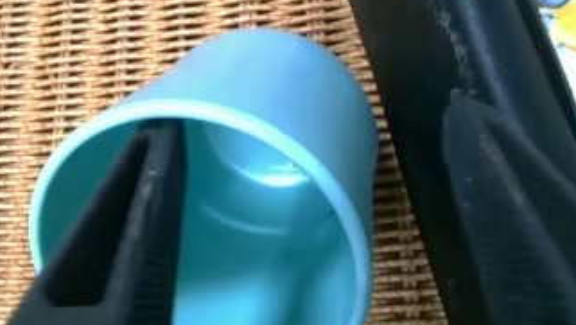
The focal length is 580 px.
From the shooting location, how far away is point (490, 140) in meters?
0.106

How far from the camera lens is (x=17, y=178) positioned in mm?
244

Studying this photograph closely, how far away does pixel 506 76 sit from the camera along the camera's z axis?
15.3cm

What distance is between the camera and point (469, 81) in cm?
16.0

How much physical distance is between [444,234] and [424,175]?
0.019 m

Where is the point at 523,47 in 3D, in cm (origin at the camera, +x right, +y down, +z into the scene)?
(6.2, -3.1, 15.5)

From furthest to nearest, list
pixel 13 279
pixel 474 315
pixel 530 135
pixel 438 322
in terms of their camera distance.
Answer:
1. pixel 13 279
2. pixel 438 322
3. pixel 474 315
4. pixel 530 135

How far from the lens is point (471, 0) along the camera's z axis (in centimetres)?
16.1

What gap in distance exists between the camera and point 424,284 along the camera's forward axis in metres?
0.208

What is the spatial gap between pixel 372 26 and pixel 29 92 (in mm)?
154

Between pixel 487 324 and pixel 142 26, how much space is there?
183mm

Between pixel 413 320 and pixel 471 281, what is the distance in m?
0.043

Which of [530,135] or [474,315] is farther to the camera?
[474,315]

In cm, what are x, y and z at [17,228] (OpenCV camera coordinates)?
(-11.3, 2.8, 23.9)

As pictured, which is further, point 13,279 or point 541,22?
point 13,279

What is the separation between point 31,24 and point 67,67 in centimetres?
3.1

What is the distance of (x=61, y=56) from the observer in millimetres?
256

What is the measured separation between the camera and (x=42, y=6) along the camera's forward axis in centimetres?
26.4

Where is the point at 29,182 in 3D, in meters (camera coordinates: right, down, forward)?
(-0.110, 0.008, 0.243)

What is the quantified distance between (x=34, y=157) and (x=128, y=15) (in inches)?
2.94

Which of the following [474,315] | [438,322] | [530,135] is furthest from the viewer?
[438,322]

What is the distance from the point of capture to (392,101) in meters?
0.196

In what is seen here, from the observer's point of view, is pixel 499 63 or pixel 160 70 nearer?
pixel 499 63
